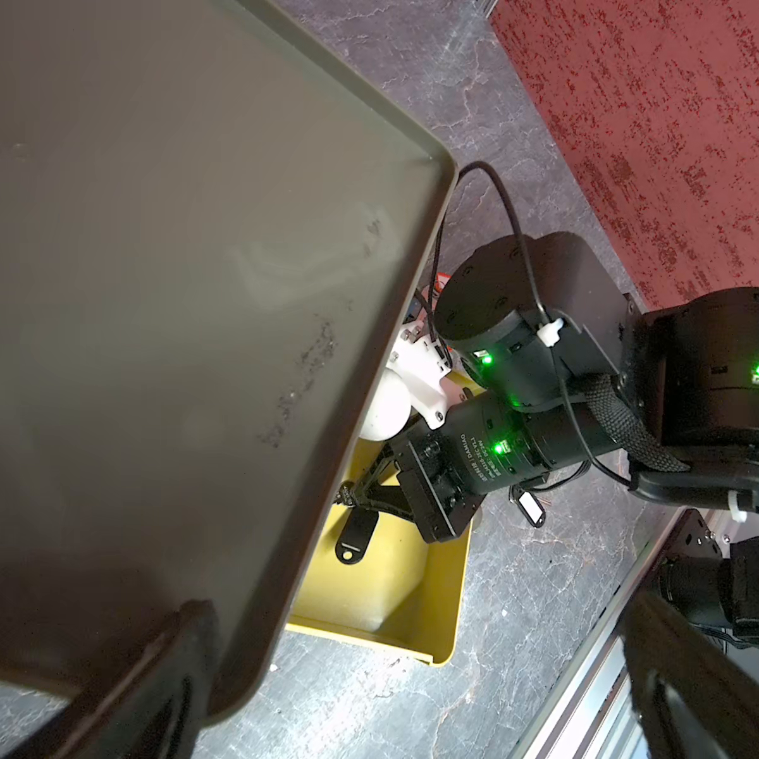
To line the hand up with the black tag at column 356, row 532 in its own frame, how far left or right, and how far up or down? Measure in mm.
Move 48 millimeters to the left and 157 millimeters down.
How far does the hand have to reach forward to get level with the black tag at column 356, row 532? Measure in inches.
6.9 inches forward.
